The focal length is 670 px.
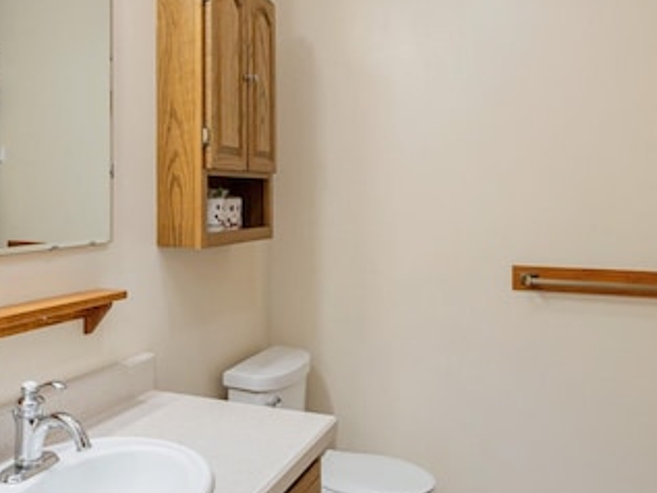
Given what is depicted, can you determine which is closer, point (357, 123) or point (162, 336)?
point (162, 336)

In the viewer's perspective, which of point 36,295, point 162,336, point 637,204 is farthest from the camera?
point 637,204

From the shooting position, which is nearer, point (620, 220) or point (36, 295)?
point (36, 295)

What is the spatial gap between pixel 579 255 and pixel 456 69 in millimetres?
692

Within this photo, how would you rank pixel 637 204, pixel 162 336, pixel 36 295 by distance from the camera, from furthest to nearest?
pixel 637 204
pixel 162 336
pixel 36 295

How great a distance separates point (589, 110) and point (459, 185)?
1.42ft

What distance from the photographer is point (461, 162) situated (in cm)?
228

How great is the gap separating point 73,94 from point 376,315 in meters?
1.35

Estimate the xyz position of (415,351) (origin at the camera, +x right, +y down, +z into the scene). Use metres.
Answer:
(0.28, 0.35, 2.37)

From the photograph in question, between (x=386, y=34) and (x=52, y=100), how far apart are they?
1.31 meters

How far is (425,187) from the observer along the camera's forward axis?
2.32 m

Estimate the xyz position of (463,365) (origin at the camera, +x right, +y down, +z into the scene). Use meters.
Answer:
(0.42, 0.38, 2.32)

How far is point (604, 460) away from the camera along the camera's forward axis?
87.1 inches

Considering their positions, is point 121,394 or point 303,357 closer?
point 121,394

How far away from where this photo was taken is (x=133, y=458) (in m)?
1.25

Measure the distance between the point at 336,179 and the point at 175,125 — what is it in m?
0.82

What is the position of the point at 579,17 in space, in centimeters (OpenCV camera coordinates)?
(74, -70, 216)

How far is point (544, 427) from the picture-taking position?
226 cm

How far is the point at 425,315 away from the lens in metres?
2.35

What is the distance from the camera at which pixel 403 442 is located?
7.87 feet

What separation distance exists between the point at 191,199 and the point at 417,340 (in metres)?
1.02

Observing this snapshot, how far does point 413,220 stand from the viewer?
7.67 ft

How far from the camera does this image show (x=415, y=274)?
7.70ft
